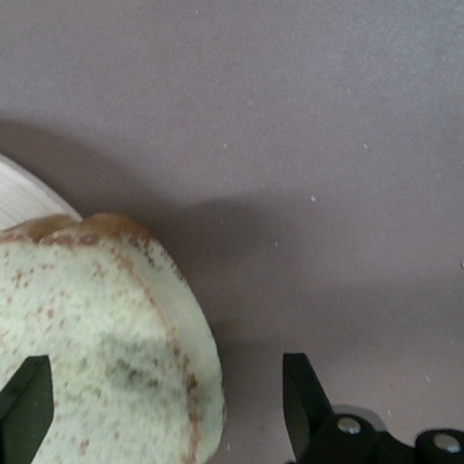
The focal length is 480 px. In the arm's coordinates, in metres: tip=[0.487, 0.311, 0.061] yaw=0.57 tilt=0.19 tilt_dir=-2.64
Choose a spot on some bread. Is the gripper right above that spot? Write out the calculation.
Bread: at (89, 293)
Where the gripper would land: (168, 367)
Gap right in the picture ~ -0.030 m
Gap up in the picture ~ 0.024 m
Picture right, in the arm's axes = (cos(yaw), sin(yaw)) = (cos(0.57), sin(0.57)) = (0.842, 0.540)
Picture up, in the arm's axes = (-sin(yaw), cos(yaw)) = (-0.540, 0.842)
Move = gap right * picture right + gap up * picture up = -0.030 * (0.842, 0.540) + 0.024 * (-0.540, 0.842) = (-0.038, 0.004) m
Goal = tip + move = (0.487, 0.311) + (-0.038, 0.004) = (0.449, 0.315) m
Length of the move = sqrt((-0.038)**2 + 0.004**2) = 0.038 m
Lined up (within 0.02 m)? 0.038 >= 0.02, so no
